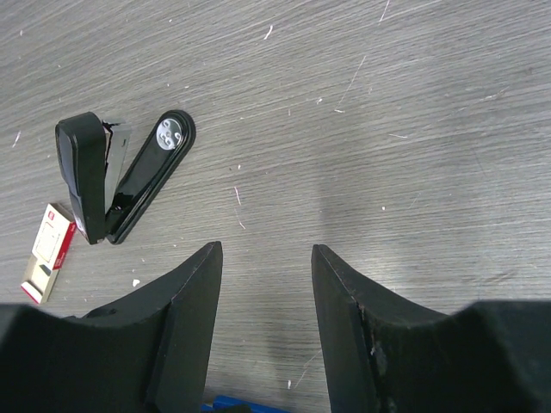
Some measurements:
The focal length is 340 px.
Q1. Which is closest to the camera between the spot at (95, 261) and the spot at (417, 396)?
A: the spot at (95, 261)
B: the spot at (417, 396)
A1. B

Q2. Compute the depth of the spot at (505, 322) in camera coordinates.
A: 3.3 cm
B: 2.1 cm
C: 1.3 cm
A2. A

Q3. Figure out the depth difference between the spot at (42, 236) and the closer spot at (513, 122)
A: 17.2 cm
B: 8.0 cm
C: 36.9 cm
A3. A

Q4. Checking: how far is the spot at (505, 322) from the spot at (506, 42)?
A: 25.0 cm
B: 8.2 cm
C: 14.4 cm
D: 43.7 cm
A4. A

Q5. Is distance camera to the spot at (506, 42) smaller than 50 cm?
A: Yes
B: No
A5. A

